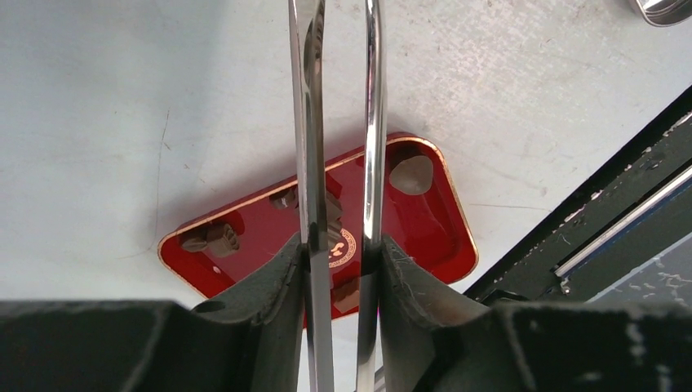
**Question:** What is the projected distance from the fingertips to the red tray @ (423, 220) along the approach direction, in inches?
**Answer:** 3.7 in

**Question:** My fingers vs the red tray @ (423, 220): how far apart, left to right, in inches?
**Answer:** 2.7 in to the right

